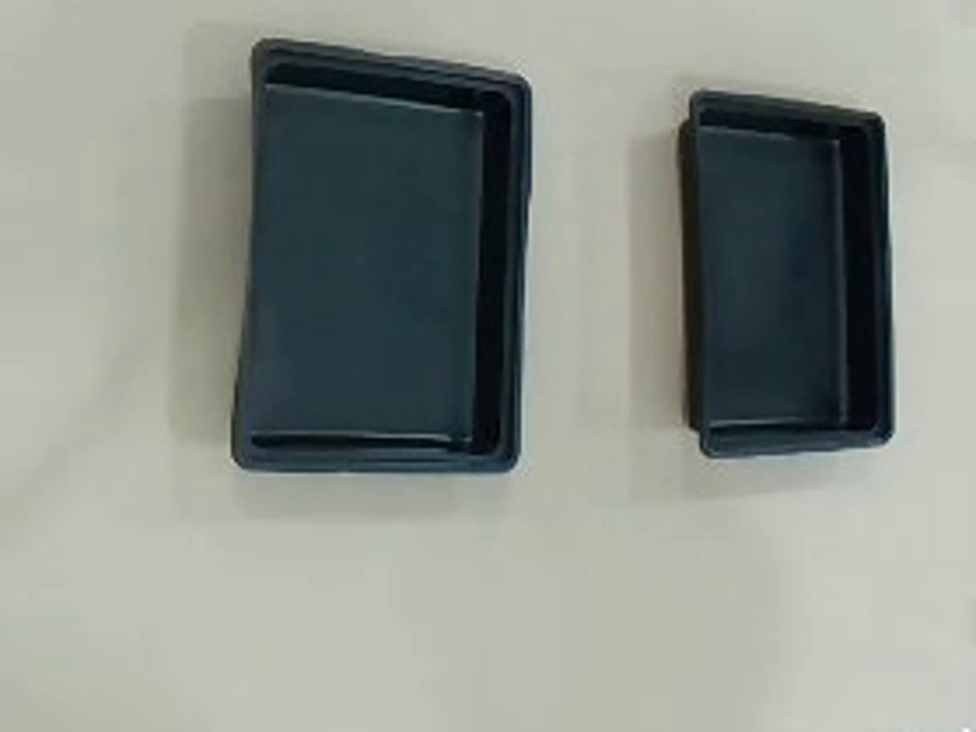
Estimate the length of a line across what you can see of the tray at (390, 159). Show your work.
Physical size ≈ 12.9 cm
Edges: (249, 254), (521, 269)
Apparent size = √((521 − 249)² + (269 − 254)²) = 272 px
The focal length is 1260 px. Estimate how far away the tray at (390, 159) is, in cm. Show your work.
Depth = focal length × physical size ÷ apparent size = 1260 × 12.9 ÷ 272 = 59.8 cm
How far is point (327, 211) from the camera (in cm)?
57.9
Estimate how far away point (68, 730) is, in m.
0.557
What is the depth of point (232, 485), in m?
0.576
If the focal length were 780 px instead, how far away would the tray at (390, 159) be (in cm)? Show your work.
Depth = focal length × physical size ÷ apparent size = 780 × 12.9 ÷ 272 = 37.0 cm
